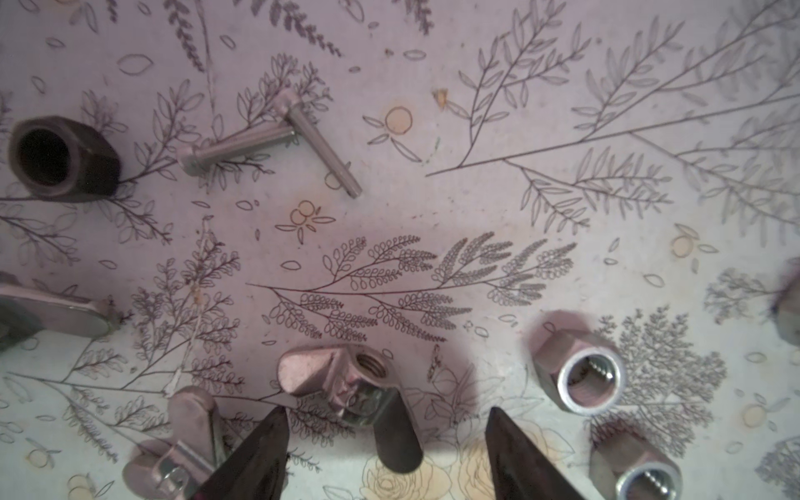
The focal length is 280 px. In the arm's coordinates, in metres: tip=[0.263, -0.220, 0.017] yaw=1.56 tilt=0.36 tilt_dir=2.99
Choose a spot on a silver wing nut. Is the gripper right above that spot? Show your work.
Silver wing nut: pixel (346, 381)
Where the gripper would land: (391, 417)
Offset right in the image ~ -0.015 m
Offset up in the image ~ 0.015 m
Image right, in the arm's axes = (cos(yaw), sin(yaw)) = (cos(1.56), sin(1.56)) = (0.011, 1.000)
Image up, in the arm's axes = (-sin(yaw), cos(yaw)) = (-1.000, 0.011)
Move = offset right * image right + offset up * image up = -0.015 * (0.011, 1.000) + 0.015 * (-1.000, 0.011) = (-0.015, -0.015) m
New position = tip + move = (0.263, -0.220) + (-0.015, -0.015) = (0.248, -0.235) m
Distance to move = sqrt((-0.015)**2 + (-0.015)**2) = 0.021 m
Lined up (within 0.02 m)? 0.021 >= 0.02, so no
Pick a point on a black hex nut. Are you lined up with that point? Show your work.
Black hex nut: pixel (65, 158)
Where the gripper would land: (391, 417)
Offset right in the image ~ -0.096 m
Offset up in the image ~ 0.079 m
Image right, in the arm's axes = (cos(yaw), sin(yaw)) = (cos(1.56), sin(1.56)) = (0.011, 1.000)
Image up, in the arm's axes = (-sin(yaw), cos(yaw)) = (-1.000, 0.011)
Move = offset right * image right + offset up * image up = -0.096 * (0.011, 1.000) + 0.079 * (-1.000, 0.011) = (-0.080, -0.095) m
New position = tip + move = (0.263, -0.220) + (-0.080, -0.095) = (0.183, -0.315) m
Distance to move = sqrt((-0.080)**2 + (-0.095)**2) = 0.124 m
Lined up (within 0.02 m)? 0.124 >= 0.02, so no
